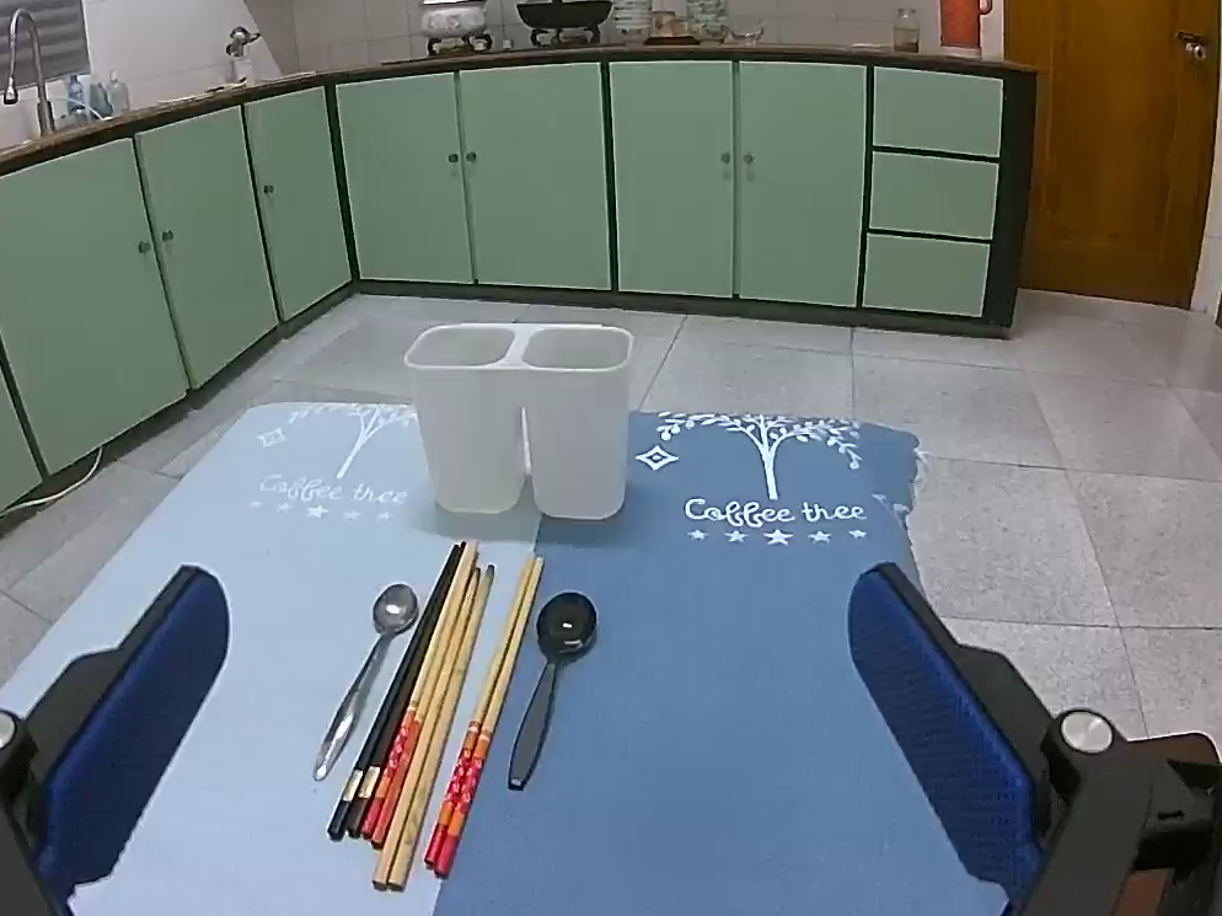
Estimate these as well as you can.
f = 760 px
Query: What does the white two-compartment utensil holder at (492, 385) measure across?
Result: 14.2 centimetres
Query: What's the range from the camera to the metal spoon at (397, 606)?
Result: 45.3 centimetres
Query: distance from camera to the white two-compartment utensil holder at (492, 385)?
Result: 49.5 centimetres
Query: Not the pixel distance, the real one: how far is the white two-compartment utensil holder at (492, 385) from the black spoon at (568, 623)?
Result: 16.2 centimetres
